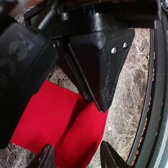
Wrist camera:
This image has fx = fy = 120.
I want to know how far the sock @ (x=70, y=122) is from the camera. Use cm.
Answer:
12.2 centimetres from the camera.
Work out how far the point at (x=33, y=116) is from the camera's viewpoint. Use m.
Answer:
Maybe 0.113 metres.
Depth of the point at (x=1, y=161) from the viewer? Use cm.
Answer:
The camera is 9.4 centimetres from the point at (x=1, y=161).
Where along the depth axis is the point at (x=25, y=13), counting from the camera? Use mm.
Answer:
It's roughly 78 millimetres from the lens.
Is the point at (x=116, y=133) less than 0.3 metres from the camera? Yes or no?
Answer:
yes
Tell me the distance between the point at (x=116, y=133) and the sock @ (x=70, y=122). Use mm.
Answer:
About 59 millimetres, straight-line.
